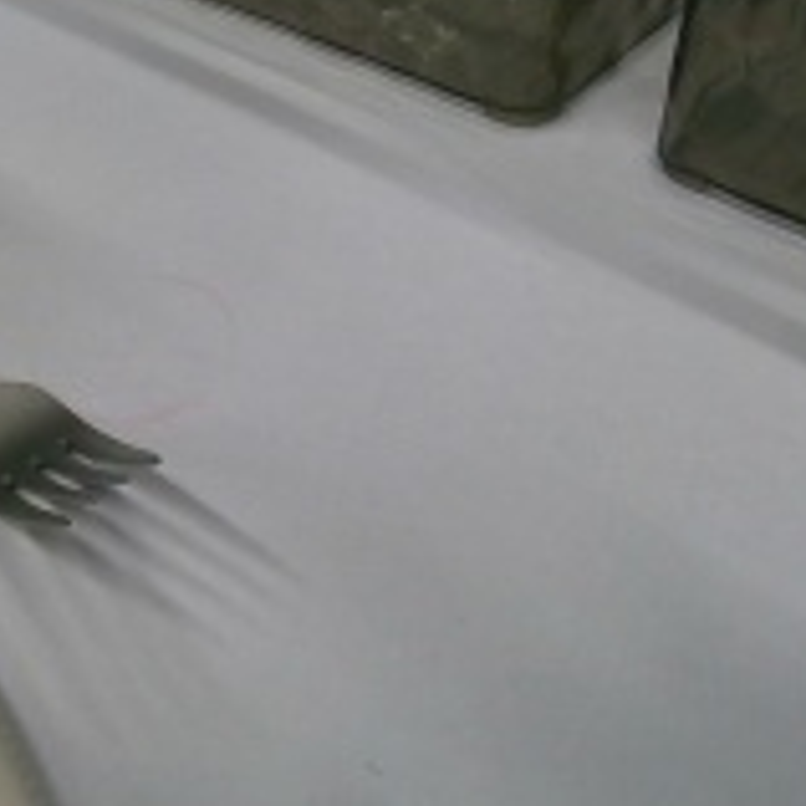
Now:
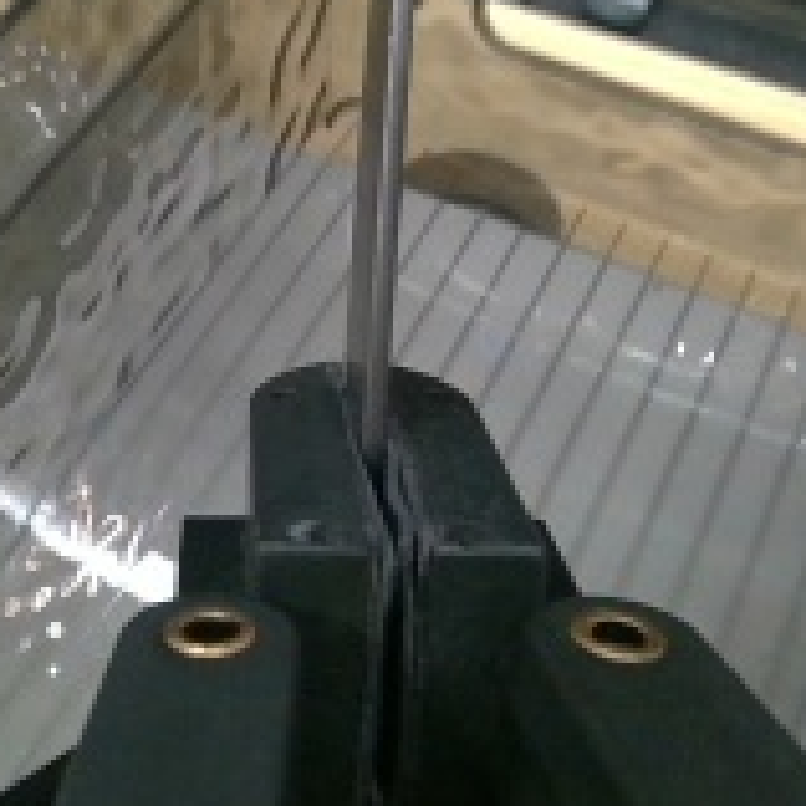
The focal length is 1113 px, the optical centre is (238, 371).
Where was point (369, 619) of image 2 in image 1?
on the gripper
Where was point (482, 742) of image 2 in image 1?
on the gripper
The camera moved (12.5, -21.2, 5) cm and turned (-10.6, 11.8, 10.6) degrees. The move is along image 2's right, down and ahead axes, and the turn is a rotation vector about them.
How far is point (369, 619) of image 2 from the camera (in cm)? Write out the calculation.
In image 1: it moves with the camera, so can't triangulate
Depth ≈ 7.6 cm
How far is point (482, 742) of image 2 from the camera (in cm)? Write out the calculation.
In image 1: it moves with the camera, so can't triangulate
Depth ≈ 7.8 cm
